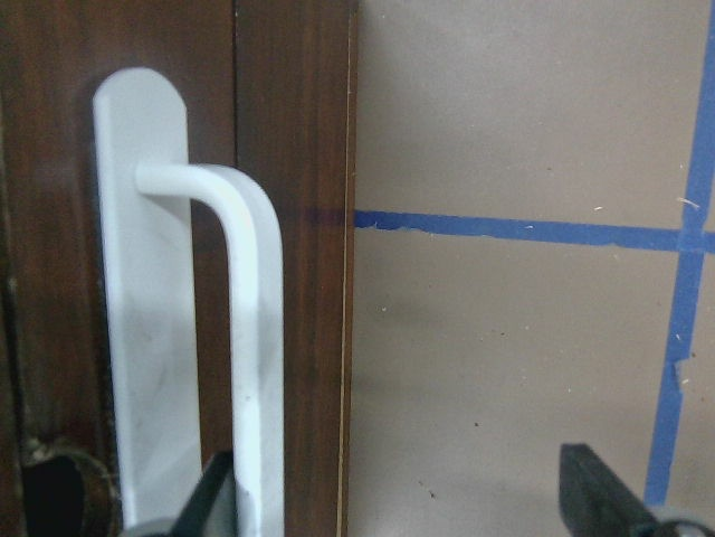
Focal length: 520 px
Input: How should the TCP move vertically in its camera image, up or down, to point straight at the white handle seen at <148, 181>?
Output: Up, in the camera frame.
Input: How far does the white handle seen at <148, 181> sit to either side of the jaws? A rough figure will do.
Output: Estimate: 6 cm to the left.
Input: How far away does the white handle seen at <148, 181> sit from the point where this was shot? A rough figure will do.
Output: Roughly 12 cm from the viewpoint.
